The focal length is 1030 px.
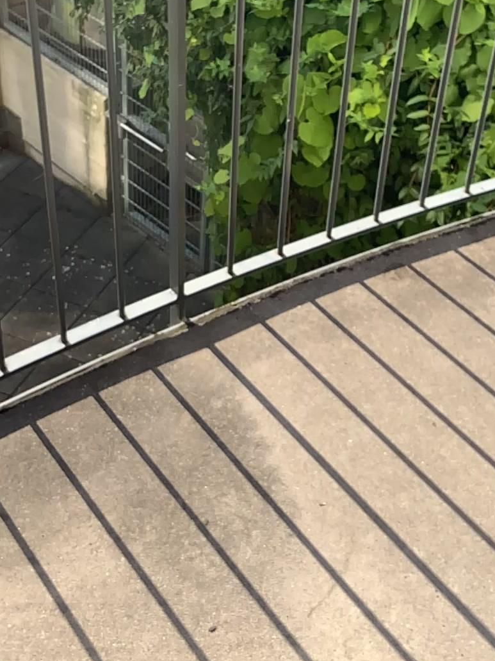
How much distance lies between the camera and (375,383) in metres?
2.00

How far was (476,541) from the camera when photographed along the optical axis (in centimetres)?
175

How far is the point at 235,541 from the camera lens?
171 cm

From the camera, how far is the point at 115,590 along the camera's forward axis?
5.35 feet

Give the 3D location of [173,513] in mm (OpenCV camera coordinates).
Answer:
(-123, 302, 1746)

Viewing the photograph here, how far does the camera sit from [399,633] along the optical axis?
1.61 metres

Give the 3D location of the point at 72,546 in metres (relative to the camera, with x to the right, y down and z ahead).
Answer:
(-0.28, 0.34, 1.68)

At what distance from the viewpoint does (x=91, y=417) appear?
188 centimetres

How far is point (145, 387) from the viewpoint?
1951 mm

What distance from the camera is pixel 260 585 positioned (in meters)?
1.66

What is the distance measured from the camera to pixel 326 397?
1959 millimetres

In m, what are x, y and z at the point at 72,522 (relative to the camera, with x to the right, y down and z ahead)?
(-0.29, 0.31, 1.72)
